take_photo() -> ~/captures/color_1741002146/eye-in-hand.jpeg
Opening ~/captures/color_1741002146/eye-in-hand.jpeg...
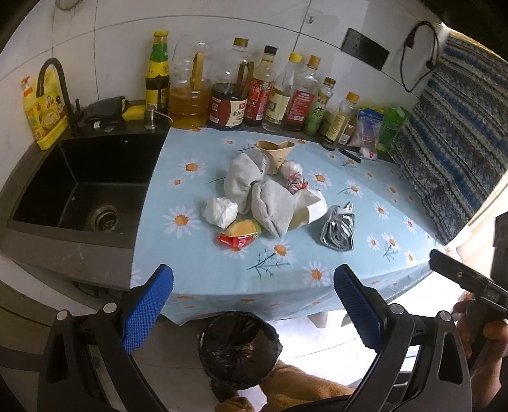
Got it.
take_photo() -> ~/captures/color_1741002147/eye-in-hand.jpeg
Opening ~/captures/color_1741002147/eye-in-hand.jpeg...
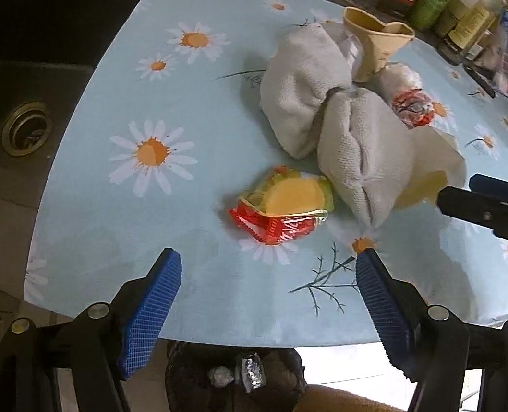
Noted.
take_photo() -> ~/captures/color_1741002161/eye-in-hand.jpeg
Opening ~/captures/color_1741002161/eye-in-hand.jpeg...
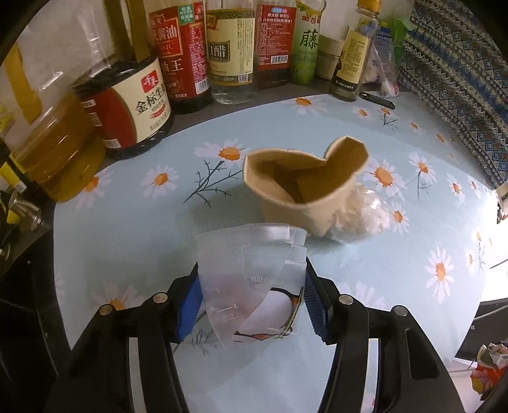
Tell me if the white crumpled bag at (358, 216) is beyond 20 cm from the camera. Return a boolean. false
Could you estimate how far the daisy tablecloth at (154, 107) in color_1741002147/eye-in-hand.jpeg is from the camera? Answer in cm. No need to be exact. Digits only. 22
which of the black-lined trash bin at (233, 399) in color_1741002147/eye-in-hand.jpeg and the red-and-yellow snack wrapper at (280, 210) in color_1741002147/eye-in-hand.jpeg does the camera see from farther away black-lined trash bin
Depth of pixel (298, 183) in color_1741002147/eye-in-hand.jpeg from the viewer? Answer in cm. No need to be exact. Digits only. 20
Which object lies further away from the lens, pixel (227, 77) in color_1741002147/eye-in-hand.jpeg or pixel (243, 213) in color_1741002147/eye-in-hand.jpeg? pixel (227, 77) in color_1741002147/eye-in-hand.jpeg
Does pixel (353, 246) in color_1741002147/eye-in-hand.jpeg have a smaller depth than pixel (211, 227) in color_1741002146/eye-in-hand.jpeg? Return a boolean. true
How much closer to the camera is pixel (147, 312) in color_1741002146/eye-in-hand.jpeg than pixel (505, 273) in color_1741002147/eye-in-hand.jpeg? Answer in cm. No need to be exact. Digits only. 17
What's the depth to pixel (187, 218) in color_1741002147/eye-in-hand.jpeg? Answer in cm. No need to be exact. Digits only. 20
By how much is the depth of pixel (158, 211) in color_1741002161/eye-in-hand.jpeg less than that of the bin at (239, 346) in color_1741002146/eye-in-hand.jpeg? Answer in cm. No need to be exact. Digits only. 42
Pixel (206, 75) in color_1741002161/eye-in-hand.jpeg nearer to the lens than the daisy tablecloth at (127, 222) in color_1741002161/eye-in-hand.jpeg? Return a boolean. false
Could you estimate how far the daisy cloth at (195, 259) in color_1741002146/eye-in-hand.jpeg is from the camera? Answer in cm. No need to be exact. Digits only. 29
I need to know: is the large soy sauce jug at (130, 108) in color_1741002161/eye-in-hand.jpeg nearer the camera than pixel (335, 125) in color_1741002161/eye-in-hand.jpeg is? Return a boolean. true
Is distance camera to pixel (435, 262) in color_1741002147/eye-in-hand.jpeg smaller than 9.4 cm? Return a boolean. false
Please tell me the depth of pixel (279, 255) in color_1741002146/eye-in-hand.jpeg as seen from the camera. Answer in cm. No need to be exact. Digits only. 33
